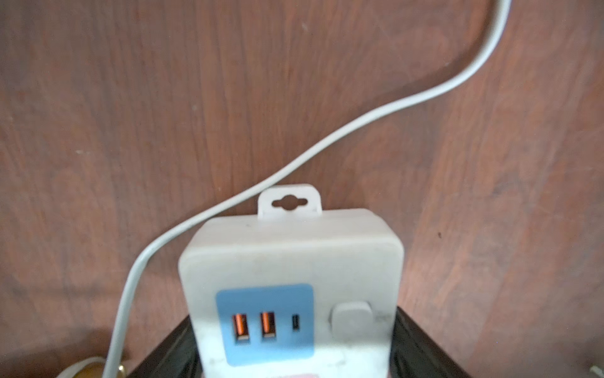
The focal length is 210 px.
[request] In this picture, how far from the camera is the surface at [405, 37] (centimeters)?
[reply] 7.5
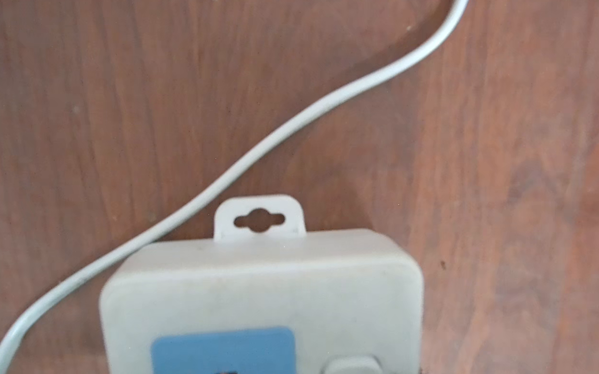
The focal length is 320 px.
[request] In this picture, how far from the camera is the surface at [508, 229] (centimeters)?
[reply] 10.8
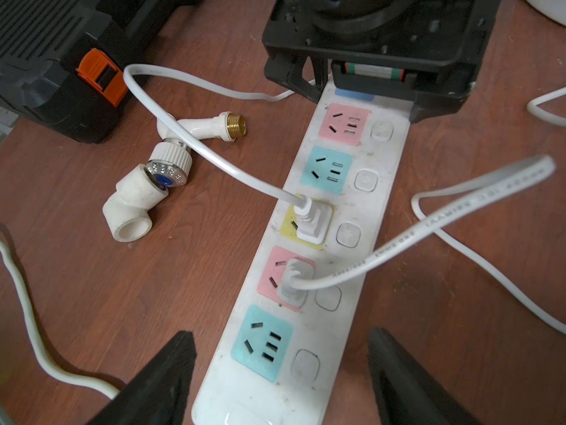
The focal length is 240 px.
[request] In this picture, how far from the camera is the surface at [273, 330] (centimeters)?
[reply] 15.5
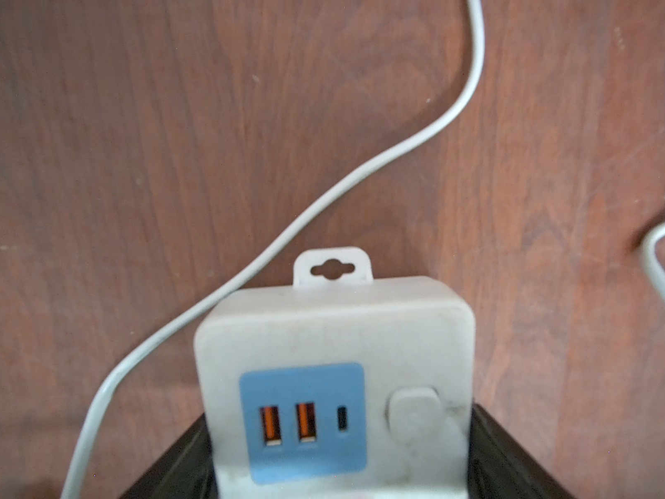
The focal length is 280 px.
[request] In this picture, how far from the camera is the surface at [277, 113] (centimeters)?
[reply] 8.8
